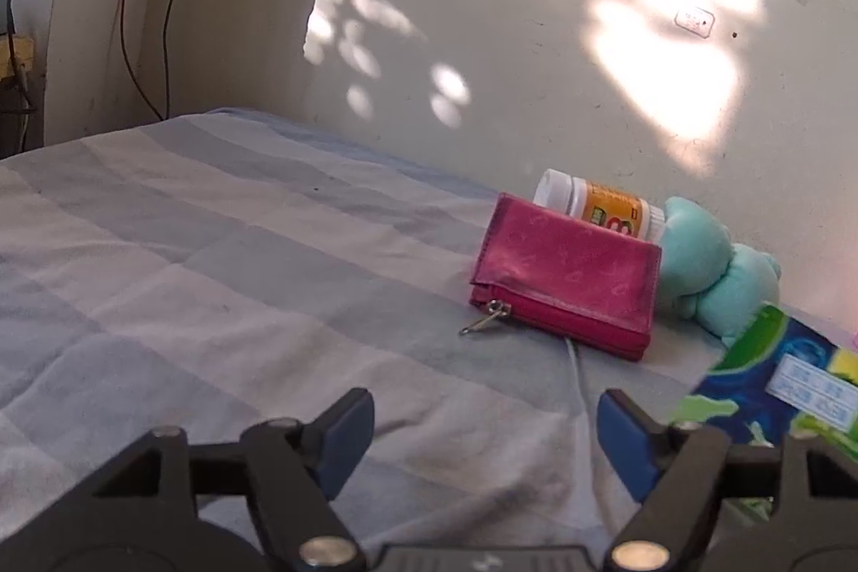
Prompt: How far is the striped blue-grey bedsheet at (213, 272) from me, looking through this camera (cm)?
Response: About 23.8 centimeters from the camera.

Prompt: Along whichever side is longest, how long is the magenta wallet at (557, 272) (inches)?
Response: around 3.9 inches

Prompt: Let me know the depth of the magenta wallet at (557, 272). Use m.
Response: Roughly 0.285 meters.

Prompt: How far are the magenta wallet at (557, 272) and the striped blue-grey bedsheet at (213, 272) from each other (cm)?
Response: Roughly 17.9 centimeters.

